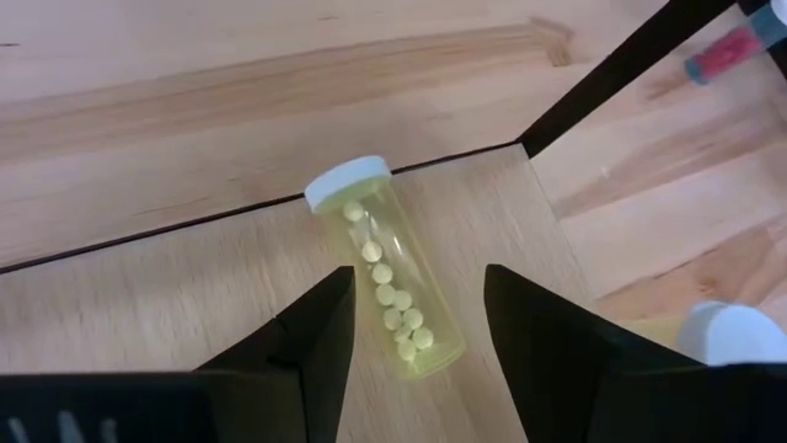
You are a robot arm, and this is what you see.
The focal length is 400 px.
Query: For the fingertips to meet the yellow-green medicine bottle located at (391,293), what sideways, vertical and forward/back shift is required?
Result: 10 mm to the left, then 11 mm down, then 14 mm forward
